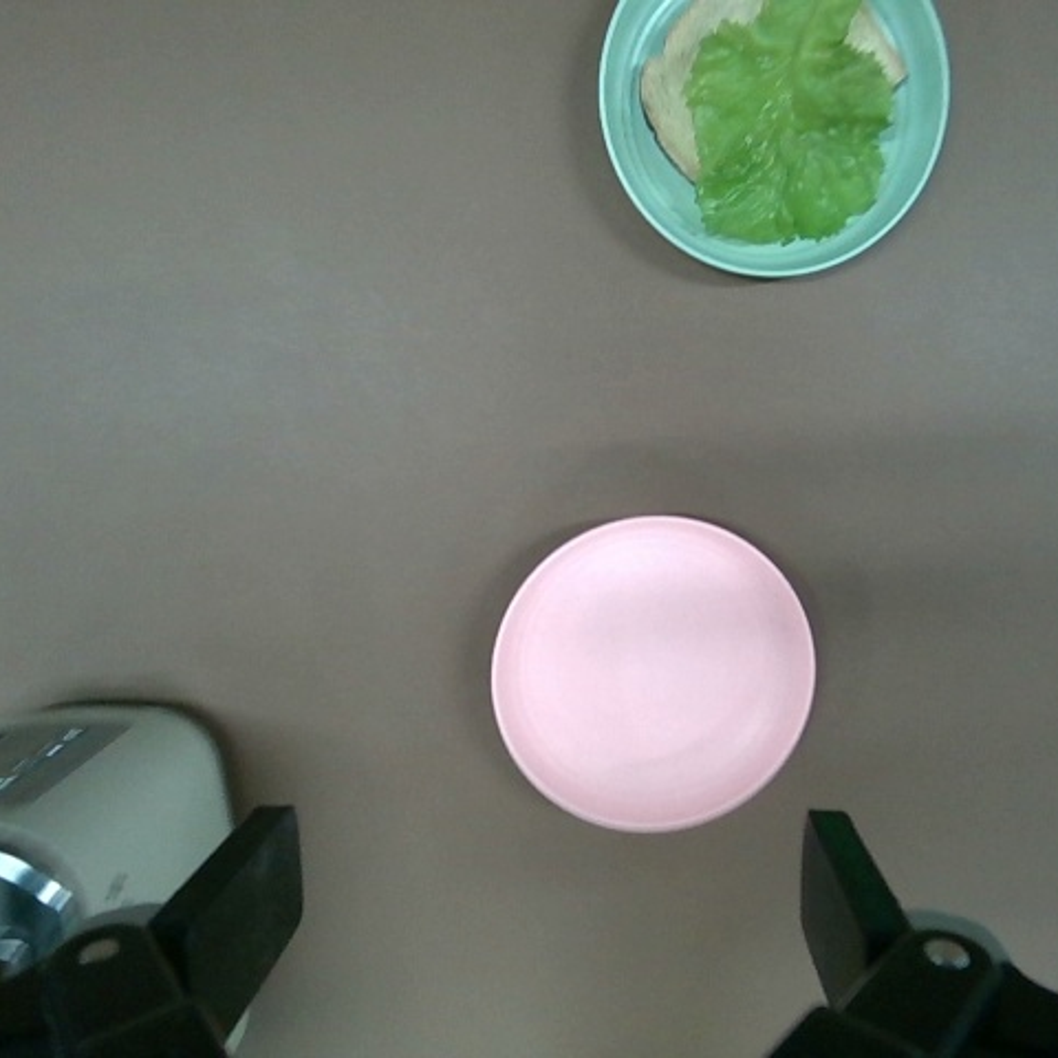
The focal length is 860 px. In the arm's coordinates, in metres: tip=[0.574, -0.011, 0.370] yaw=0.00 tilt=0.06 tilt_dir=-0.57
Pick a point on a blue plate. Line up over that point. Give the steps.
Blue plate: at (653, 181)
Spot straight below the gripper: (558, 569)
Offset right in the picture ≈ 0.061 m
Offset up in the picture ≈ 0.228 m
Picture right, in the arm's axes = (cos(yaw), sin(yaw)) = (cos(0.00), sin(0.00)) = (1.000, 0.000)
Picture up, in the arm's axes = (-sin(yaw), cos(yaw)) = (0.000, 1.000)
Move = offset right × picture right + offset up × picture up = 0.061 × (1.000, 0.000) + 0.228 × (0.000, 1.000) = (0.061, 0.228) m
New position = tip + move = (0.574, -0.011) + (0.061, 0.228) = (0.635, 0.217) m
Length of the move = √(0.061² + 0.228²) = 0.236 m
Lined up already (within 0.02 m)? 0.236 ≥ 0.02, so no
